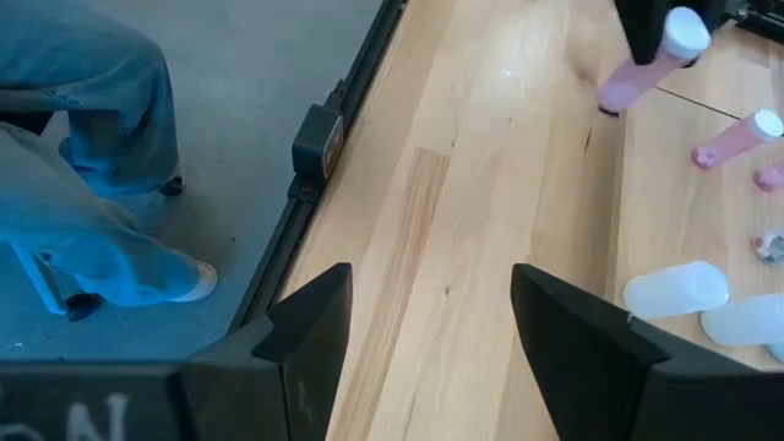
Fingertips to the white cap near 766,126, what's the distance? Something like 15.1 in.
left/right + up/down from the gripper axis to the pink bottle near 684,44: Shift 5.7 in right and 2.7 in up.
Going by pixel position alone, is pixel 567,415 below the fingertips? Yes.
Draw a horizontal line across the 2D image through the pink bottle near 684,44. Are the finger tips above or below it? The finger tips appear below the pink bottle near 684,44 in the 2D image.
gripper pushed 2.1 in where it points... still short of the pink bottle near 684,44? Yes
